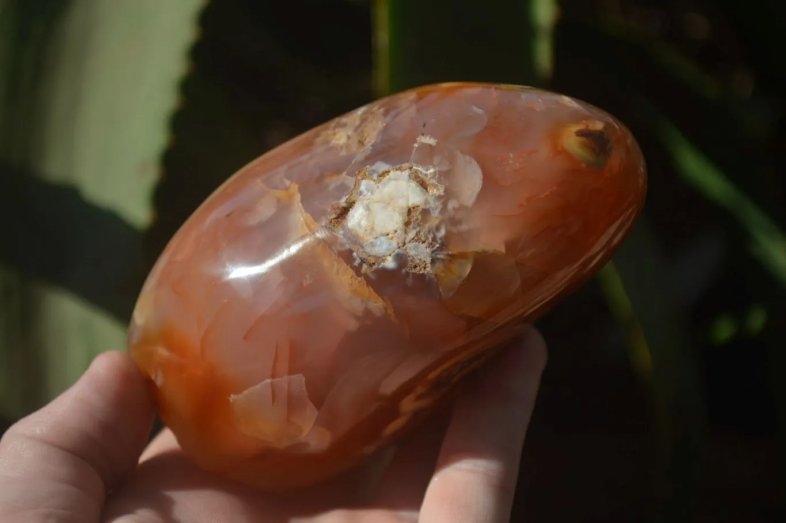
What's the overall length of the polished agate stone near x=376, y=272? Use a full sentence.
The object referred to as the polished agate stone near x=376, y=272 is roughly 11.3 cm long.
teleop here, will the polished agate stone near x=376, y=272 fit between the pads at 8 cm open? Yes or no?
yes
